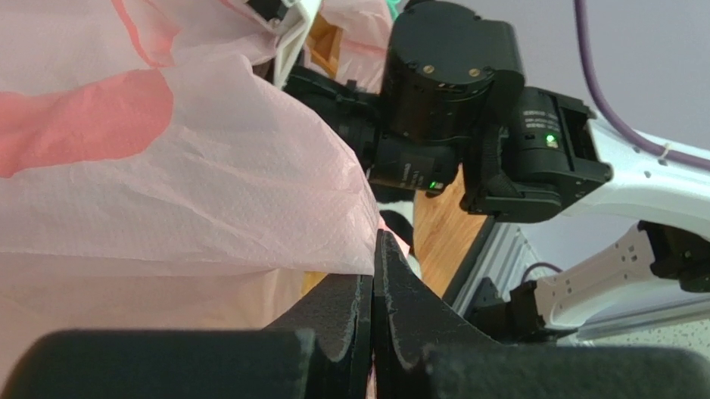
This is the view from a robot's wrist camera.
> If I'm looking through this camera, how far away is point (132, 342)? In cm, please. Answer in a sentence.
It's roughly 3.5 cm from the lens.
> How far away does point (376, 105) sit from the point where this was shot? In cm, please. Answer in a sentence.
Point (376, 105) sits about 27.7 cm away.
> Kindly provide the distance between point (551, 336) and point (540, 124). In cm, please. Tell me briefly.
Close to 43.9 cm.
